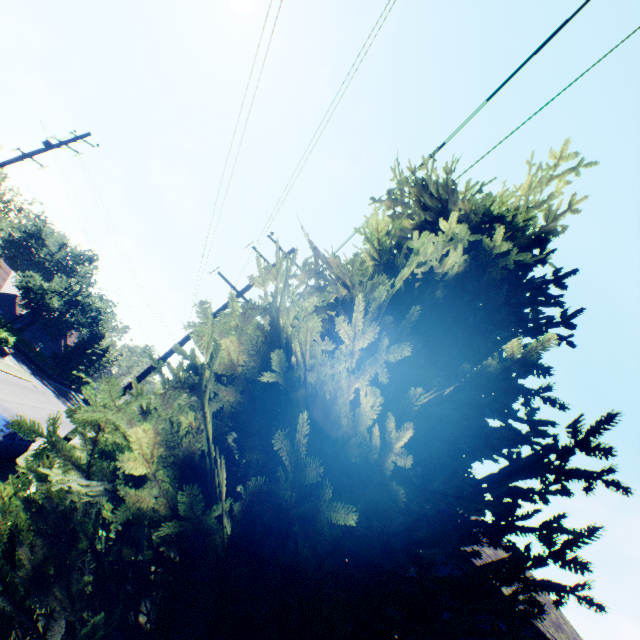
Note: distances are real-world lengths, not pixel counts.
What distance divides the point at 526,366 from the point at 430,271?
1.19 meters

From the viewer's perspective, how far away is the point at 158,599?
2012 mm

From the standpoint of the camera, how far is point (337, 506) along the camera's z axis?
3.32ft

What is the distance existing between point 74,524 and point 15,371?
40.4 meters

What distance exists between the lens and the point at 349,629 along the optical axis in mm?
944

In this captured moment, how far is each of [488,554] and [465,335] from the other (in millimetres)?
18754

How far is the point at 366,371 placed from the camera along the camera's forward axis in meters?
1.44

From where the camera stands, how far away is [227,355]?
1.88 meters

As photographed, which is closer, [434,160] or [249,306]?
[249,306]

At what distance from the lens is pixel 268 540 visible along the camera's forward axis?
4.20 ft

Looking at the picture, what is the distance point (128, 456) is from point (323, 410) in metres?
0.93

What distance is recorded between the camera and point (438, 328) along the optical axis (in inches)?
115

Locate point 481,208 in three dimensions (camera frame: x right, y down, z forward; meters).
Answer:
(1.55, -1.07, 3.07)

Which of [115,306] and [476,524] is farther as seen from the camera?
[115,306]

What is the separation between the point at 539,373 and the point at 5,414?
630 inches

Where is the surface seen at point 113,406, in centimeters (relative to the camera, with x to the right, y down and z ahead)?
(-96, 40, 149)

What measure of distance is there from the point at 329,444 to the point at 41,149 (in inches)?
832

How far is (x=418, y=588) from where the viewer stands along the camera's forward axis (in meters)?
1.88

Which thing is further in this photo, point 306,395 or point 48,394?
point 48,394

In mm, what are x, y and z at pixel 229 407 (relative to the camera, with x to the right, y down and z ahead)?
(-522, 504, 1845)

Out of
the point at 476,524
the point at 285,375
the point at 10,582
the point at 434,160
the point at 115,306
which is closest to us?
the point at 285,375

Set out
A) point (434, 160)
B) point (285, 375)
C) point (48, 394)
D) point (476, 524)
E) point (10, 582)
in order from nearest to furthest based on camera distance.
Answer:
point (285, 375), point (10, 582), point (476, 524), point (434, 160), point (48, 394)

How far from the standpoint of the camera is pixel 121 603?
1.13 m
